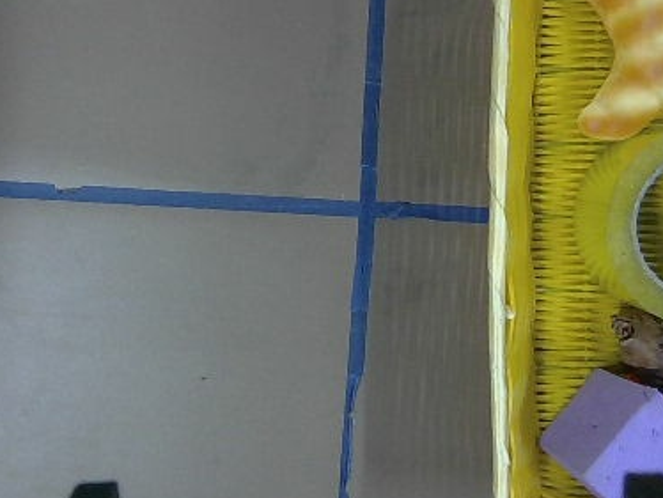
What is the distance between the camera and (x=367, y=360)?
0.50 m

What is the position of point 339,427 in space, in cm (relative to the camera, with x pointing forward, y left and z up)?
(50.6, -0.5, -10.8)

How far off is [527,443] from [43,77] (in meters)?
0.35

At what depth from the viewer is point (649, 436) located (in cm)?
44.0

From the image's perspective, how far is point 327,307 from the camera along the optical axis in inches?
19.66

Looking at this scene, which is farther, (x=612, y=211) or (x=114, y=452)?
(x=114, y=452)

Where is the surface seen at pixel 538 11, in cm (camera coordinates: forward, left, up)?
(47.4, -12.0, 13.8)

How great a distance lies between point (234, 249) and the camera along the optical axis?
1.621ft

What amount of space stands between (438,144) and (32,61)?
24.8 cm

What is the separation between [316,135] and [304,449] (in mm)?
190

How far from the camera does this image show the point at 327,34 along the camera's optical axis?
19.05 inches

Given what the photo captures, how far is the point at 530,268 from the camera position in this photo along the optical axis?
1.602 feet

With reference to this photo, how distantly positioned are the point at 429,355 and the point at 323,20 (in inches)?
8.31

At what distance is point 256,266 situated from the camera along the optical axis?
0.50 meters

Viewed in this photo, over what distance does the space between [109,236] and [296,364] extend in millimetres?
137

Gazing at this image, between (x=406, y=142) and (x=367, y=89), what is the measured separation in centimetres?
3.9

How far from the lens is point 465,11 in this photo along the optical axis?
48.5 cm

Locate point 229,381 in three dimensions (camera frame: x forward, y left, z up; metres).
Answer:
(0.502, 0.062, -0.080)

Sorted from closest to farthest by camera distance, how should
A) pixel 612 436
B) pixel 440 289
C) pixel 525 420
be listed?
pixel 612 436, pixel 525 420, pixel 440 289

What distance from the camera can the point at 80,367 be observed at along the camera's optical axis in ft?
1.64

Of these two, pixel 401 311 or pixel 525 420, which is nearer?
pixel 525 420

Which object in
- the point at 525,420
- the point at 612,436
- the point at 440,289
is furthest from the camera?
the point at 440,289

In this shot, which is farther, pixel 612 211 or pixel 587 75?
pixel 587 75
